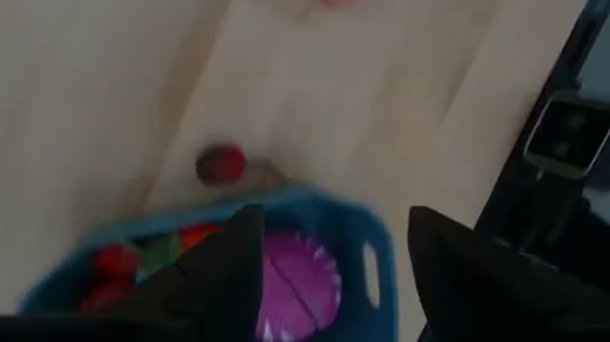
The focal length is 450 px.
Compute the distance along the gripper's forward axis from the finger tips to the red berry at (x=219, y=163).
Roughly 10.4cm ahead of the tips.
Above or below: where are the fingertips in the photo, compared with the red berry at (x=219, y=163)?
In the photo, the fingertips are below the red berry at (x=219, y=163).
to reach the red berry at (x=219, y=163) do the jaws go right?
no
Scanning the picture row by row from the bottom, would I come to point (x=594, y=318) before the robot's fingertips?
Yes.
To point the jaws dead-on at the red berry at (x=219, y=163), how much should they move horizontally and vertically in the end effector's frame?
Move 4.7cm to the left and 2.3cm down.
